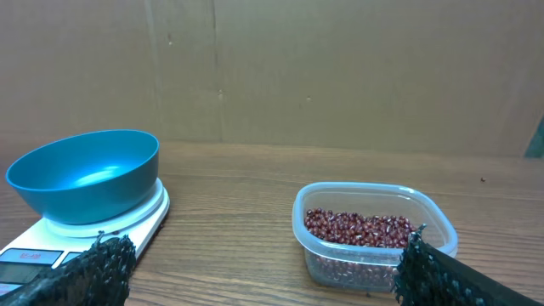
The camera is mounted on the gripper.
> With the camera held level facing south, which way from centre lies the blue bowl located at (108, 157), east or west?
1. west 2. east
2
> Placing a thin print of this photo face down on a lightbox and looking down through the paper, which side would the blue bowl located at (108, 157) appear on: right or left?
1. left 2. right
2
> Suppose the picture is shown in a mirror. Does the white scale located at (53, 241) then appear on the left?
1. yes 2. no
2
